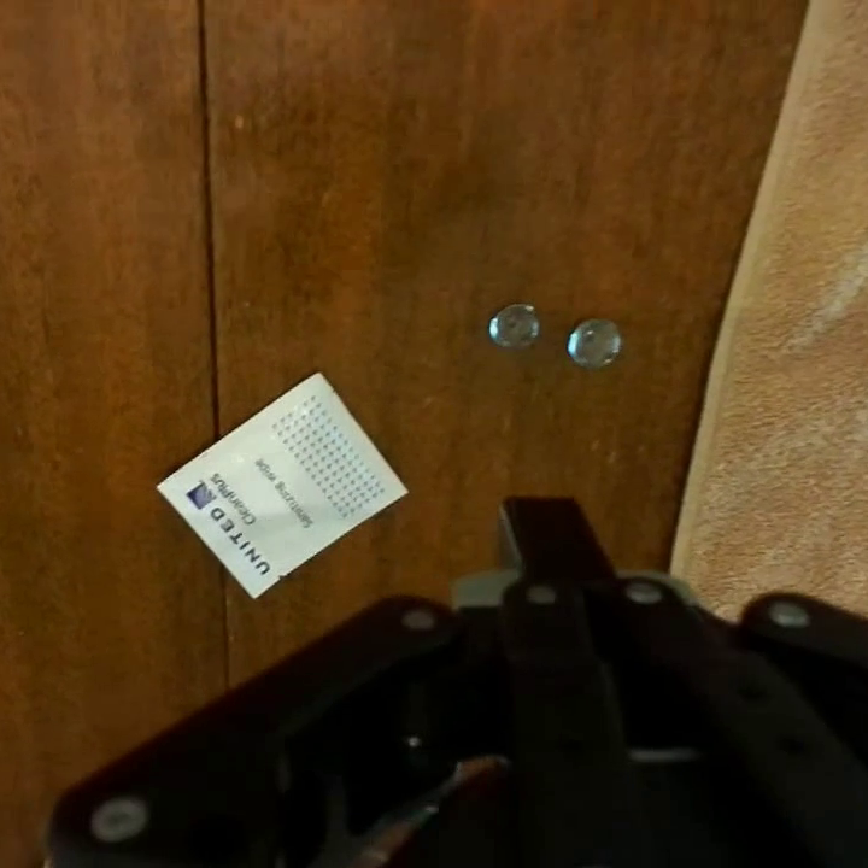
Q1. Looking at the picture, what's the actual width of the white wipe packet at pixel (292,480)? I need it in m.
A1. About 0.079 meters.

